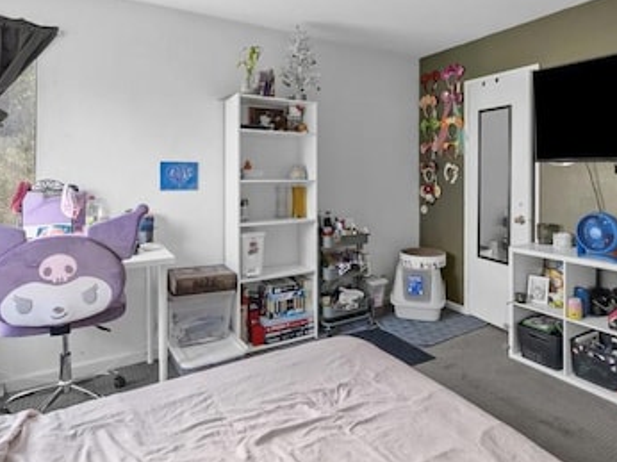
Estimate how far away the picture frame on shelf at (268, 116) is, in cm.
337.1
